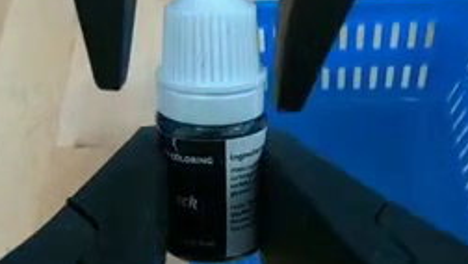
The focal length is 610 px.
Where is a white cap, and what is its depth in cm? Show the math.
Pixel: (210, 67)
Edge pixels: (164, 38), (257, 38)
Apparent size = 257 - 164 = 93 px
Real size: about 1.4 cm
Distance = focal length * real size / apparent size = 610 * 1.4 / 93 = 9.2 cm
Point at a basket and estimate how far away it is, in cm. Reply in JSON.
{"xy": [416, 118], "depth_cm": 27.0}
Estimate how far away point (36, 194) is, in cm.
28.5
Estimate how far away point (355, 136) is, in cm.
27.1
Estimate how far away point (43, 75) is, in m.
0.328
